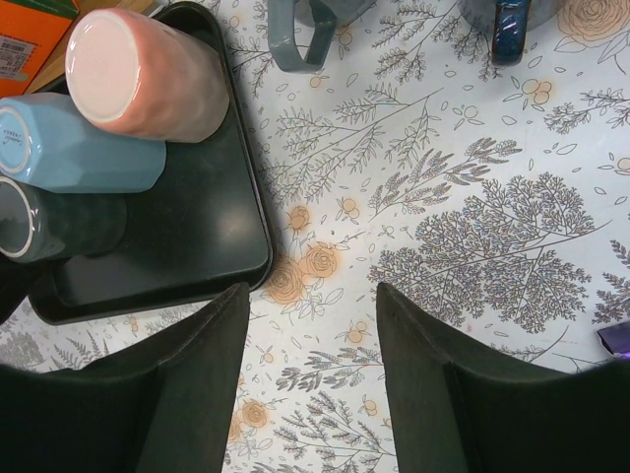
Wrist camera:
**True or false: from the camera, it is false that the handle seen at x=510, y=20 is right of the pink ceramic mug?**
false

**If this image had been mistakenly mirrored left-to-right, on which side of the handle would the pink ceramic mug appear, left or right?**
right

